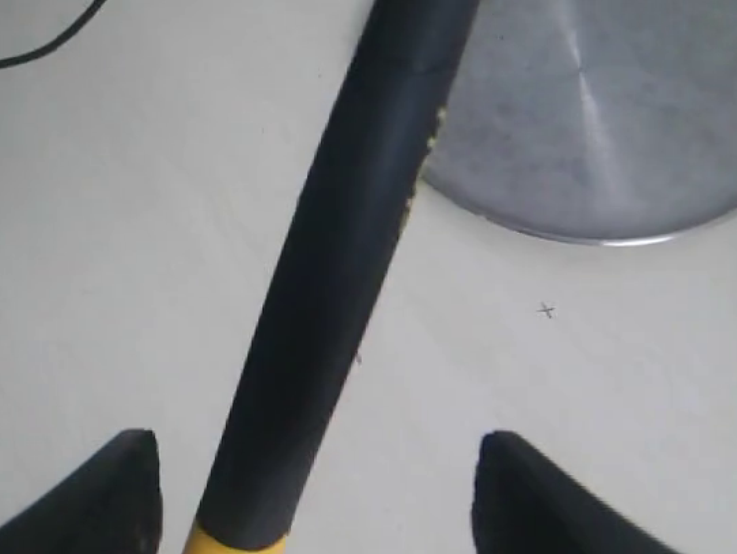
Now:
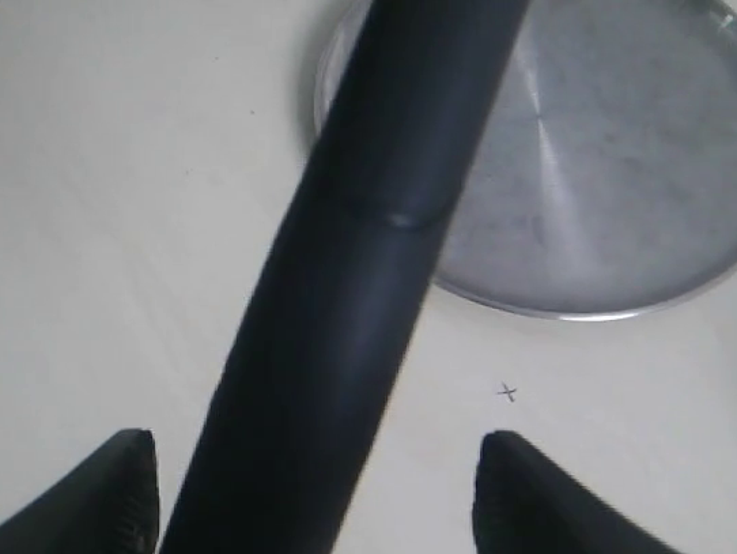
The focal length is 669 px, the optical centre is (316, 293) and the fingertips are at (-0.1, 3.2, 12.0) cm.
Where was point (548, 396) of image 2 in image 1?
[583, 313]
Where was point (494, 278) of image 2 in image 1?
[539, 212]
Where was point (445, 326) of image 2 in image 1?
[494, 254]
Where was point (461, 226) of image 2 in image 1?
[507, 168]
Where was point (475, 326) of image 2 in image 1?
[520, 254]
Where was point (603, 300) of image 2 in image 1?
[637, 228]
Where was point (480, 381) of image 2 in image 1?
[521, 301]
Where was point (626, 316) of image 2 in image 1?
[658, 241]
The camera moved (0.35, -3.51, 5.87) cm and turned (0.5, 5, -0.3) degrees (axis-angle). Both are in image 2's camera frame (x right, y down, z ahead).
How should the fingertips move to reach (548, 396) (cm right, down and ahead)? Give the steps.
Match in image 1: (583, 313)
Lens distortion: small
With the camera's turn undone = (583, 313) rotated by (-0.5, -5, 0.3) degrees = (517, 319)
Shift in y = 319 − 396 = -77 px
Pixels from centre = 319 − 293 = 26 px
Depth = (focal length × move down − pixels from centre × move ahead) ÷ shift = (669 × (-3.51) − 26 × 5.87) ÷ (-77) = (-2348.19 − 152.62) ÷ (-77) = -2500.81 ÷ (-77) = 32.5 cm
Right of the camera = (x − centre x) × depth ÷ focal length = (548 − 316) × 32.5 ÷ 669 = 11.3 cm
Down from the camera = (y − centre y) × depth ÷ focal length = (396 − 293) × 32.5 ÷ 669 = 5.0 cm
From the fingertips = (right, down, depth) − fingertips = (11.3, 5.0, 32.5) − (-0.1, 3.2, 12.0) = (11.4, 1.8, 20.5) cm
Between the fingers? no
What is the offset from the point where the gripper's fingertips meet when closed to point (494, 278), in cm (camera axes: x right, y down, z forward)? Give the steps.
Match in image 1: (539, 212)
Lens distortion: small
With the camera's turn undone = (539, 212) rotated by (-0.5, -5, 0.3) degrees = (476, 221)
Shift in y = 221 − 278 = -57 px
Pixels from centre = 221 − 293 = -72 px
Depth = (focal length × move down − pixels from centre × move ahead) ÷ shift = (669 × (-3.51) − (-72) × 5.87) ÷ (-57) = (-2348.19 − (-422.64)) ÷ (-57) = -1925.55 ÷ (-57) = 33.8 cm
Right of the camera = (x − centre x) × depth ÷ focal length = (494 − 316) × 33.8 ÷ 669 = 9.0 cm
Down from the camera = (y − centre y) × depth ÷ focal length = (278 − 293) × 33.8 ÷ 669 = -0.8 cm
From the fingertips = (right, down, depth) − fingertips = (9.0, -0.8, 33.8) − (-0.1, 3.2, 12.0) = (9.1, -4.0, 21.8) cm
Between the fingers? no
